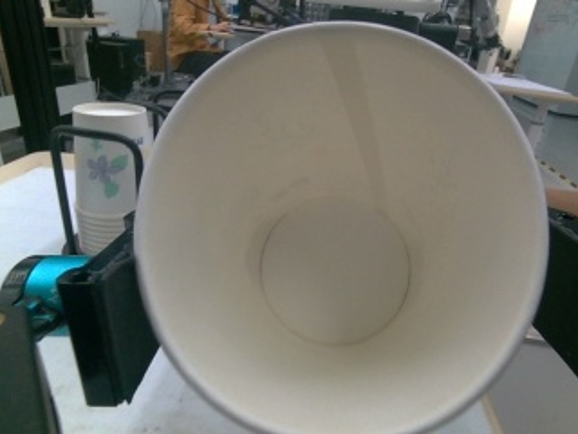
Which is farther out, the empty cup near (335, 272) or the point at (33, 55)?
the point at (33, 55)
